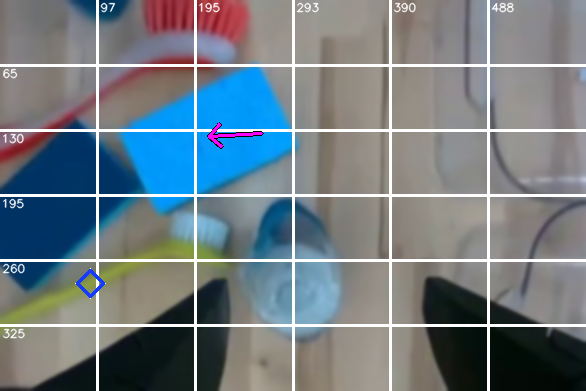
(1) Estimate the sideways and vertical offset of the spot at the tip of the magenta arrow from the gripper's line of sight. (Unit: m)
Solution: 0.070 to the left, then 0.017 up
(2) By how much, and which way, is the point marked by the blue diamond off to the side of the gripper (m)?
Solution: 0.151 to the left
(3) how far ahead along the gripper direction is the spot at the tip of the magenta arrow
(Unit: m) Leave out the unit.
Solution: 0.188
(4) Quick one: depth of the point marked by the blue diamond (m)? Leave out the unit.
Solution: 0.283
